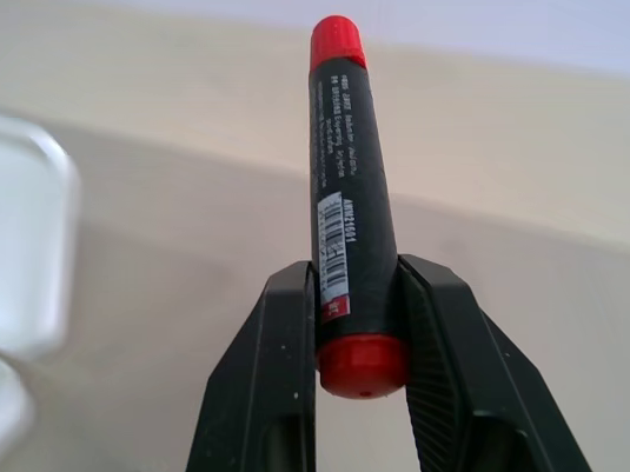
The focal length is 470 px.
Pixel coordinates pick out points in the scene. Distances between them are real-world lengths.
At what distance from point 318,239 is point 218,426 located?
46 mm

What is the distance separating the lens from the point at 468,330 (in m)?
0.07

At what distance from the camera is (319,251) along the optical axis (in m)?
0.09

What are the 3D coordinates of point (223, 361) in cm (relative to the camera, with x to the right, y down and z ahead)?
(-1.3, 1.8, 6.6)

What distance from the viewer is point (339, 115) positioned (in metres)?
0.12

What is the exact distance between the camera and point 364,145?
0.361 ft

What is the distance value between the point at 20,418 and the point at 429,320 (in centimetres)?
17.6

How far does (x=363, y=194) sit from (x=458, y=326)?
0.04 meters

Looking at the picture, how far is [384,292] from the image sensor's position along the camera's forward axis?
8.3cm

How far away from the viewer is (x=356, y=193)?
9.9cm

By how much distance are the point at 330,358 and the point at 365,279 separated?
0.052 ft

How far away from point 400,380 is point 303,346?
0.02 metres

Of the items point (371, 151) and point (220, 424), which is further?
point (371, 151)

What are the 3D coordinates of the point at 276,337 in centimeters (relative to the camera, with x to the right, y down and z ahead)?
(-0.6, 1.5, 6.8)

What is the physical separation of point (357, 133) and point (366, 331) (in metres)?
0.05

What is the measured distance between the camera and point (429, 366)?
7.0cm

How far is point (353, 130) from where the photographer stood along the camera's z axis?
113 mm

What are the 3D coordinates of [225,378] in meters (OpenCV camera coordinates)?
(-0.012, 0.020, 0.063)

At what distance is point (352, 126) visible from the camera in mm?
113
